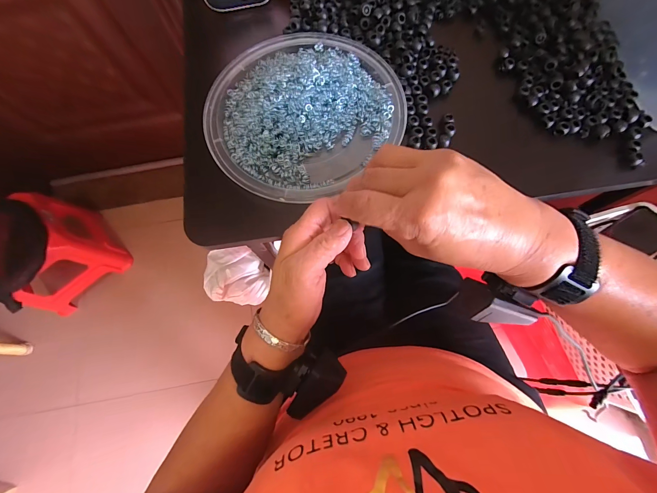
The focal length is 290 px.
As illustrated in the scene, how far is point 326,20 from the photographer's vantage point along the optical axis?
39.4cm

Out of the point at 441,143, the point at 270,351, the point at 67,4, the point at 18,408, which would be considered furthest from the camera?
the point at 18,408

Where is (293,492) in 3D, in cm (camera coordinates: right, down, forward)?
(-2.2, 15.1, 18.0)

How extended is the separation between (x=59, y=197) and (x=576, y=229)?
167.3cm

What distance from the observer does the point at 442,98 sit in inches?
14.96

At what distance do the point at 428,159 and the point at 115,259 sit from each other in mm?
1216

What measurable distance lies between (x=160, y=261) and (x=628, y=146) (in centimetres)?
134.8

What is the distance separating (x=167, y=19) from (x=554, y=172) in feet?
2.27

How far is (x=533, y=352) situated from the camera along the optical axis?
568 millimetres

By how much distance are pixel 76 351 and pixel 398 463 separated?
1.36 metres

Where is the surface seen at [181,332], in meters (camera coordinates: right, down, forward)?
(-0.632, 0.370, 1.264)

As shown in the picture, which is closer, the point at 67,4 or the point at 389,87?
the point at 389,87

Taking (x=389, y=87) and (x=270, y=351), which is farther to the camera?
(x=389, y=87)

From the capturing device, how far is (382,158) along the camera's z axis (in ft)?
0.68

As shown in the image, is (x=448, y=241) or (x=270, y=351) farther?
(x=270, y=351)

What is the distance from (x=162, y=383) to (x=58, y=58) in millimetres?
1149

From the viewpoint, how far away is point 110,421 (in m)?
1.10

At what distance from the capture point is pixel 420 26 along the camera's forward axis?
0.39m

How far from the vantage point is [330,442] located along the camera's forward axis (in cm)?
20.7

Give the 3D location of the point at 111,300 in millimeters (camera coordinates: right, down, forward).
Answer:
(-837, 210, 1131)

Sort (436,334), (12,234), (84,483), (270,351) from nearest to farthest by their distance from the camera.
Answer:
(270,351) → (436,334) → (12,234) → (84,483)

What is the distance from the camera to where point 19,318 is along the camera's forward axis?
109.5cm

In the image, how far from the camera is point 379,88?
36.2cm
